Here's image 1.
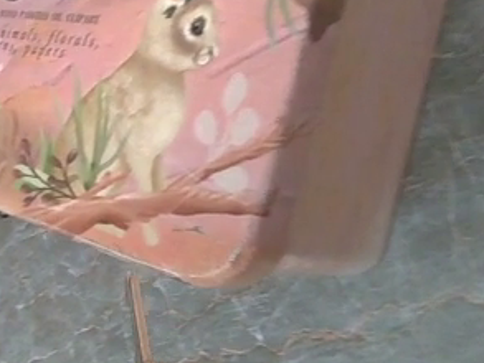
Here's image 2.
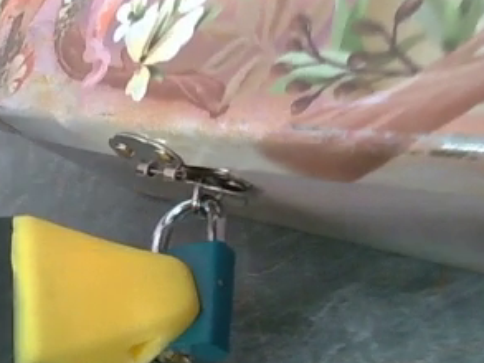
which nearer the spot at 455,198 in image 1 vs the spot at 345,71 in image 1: spot at 345,71 in image 1
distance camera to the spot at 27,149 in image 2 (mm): 360
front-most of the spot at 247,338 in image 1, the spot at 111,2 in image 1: spot at 111,2 in image 1
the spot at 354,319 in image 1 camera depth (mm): 212
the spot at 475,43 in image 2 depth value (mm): 86
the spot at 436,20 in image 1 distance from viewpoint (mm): 204
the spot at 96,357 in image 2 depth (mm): 117
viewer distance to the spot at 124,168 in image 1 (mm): 157
